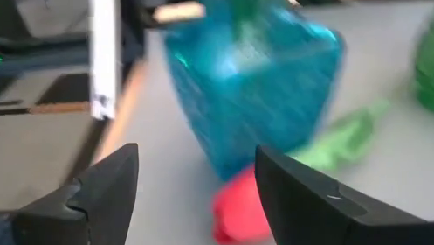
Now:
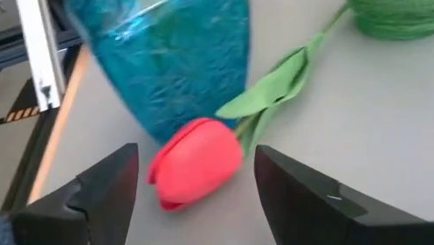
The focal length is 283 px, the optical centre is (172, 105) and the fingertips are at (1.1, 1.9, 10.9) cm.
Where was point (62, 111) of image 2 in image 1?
[117, 123]
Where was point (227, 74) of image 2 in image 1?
[297, 126]
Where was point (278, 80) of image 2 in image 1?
[340, 140]
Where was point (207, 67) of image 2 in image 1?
[283, 119]
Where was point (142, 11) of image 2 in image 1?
[239, 63]
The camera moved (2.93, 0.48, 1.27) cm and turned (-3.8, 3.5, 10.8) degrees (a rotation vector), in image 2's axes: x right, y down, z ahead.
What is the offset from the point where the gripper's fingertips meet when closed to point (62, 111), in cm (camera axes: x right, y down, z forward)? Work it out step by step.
Same point in image 1: (117, 123)
Lens distortion: small
Without the rotation = (117, 123) rotated by (3.8, -3.5, -10.8) degrees = (102, 116)
Shift in x = 102 - 62 = 40 px
Pixels from centre = 102 - 172 = -70 px
Depth = (focal length × move right - pixels from centre × move ahead) / shift = (283 × 2.93 - (-70) × 1.27) / 40 = (829.19 - (-88.9)) / 40 = 918.09 / 40 = 23.0 cm
Right of the camera = (x - centre x) × depth / focal length = (62 - 172) × 23.0 / 283 = -8.9 cm
Down from the camera = (y - centre y) × depth / focal length = (111 - 105) × 23.0 / 283 = 0.5 cm
Offset = (right, down, depth) - fingertips = (-8.9, 0.5, 23.0) - (1.1, 1.9, 10.9) = (-10.0, -1.4, 12.1) cm
Between the fingers? no
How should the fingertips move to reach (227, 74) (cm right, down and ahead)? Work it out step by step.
Same point in image 1: (297, 126)
Lens distortion: small
Without the rotation = (297, 126) rotated by (3.8, -3.5, -10.8) degrees = (277, 85)
Shift in x = 277 - 227 = 50 px
Pixels from centre = 277 - 172 = 105 px
Depth = (focal length × move right - pixels from centre × move ahead) / shift = (283 × 2.93 - 105 × 1.27) / 50 = (829.19 - 133.35) / 50 = 695.84 / 50 = 13.9 cm
Right of the camera = (x - centre x) × depth / focal length = (227 - 172) × 13.9 / 283 = 2.7 cm
Down from the camera = (y - centre y) × depth / focal length = (74 - 105) × 13.9 / 283 = -1.5 cm
Offset = (right, down, depth) - fingertips = (2.7, -1.5, 13.9) - (1.1, 1.9, 10.9) = (1.6, -3.4, 3.0) cm
Between the fingers? no
